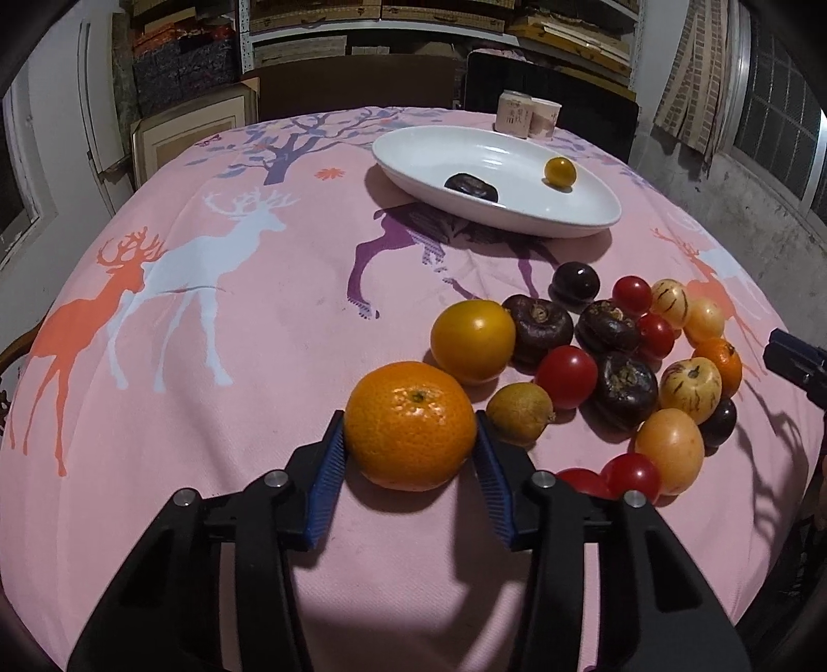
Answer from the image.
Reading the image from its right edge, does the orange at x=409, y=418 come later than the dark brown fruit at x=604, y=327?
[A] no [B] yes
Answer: B
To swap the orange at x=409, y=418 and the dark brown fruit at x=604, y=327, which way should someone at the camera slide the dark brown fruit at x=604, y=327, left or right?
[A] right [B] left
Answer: B
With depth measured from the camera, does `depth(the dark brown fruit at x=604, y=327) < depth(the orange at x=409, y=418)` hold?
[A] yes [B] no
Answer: B
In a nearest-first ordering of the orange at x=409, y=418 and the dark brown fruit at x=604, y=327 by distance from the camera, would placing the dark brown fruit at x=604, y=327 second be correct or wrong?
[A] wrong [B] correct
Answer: B
